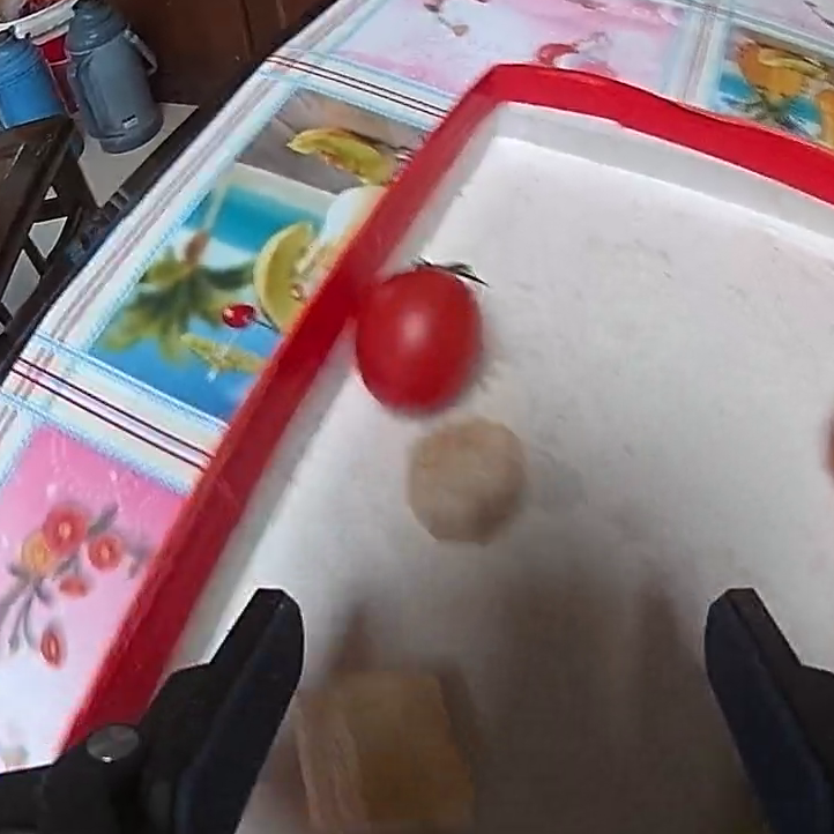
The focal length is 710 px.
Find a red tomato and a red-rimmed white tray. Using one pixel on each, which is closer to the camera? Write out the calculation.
Red tomato: pixel (418, 324), depth ~ 15.6 cm
Red-rimmed white tray: pixel (694, 292), depth ~ 19.6 cm
Depths: 15.6 < 19.6
Closer: red tomato
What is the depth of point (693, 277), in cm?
19.9
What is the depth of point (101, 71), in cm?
114.1
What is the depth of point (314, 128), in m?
0.22
